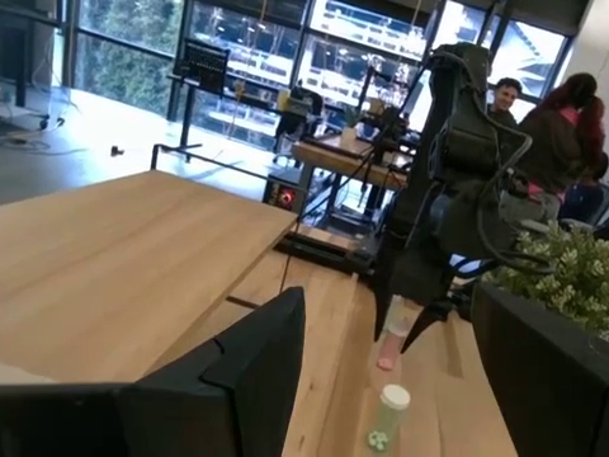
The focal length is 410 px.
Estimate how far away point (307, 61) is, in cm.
398.3
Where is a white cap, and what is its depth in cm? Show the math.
Location: (395, 397)
Opposite edges: (382, 390), (409, 403)
Size in pixels = √((409 - 382)² + (403 - 390)²) = 30 px
Physical size ≈ 2.8 cm
Depth = focal length × physical size / size in pixels = 410 × 2.8 / 30 = 38.3 cm
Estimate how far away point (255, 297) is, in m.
0.591
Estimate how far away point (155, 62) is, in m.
4.066
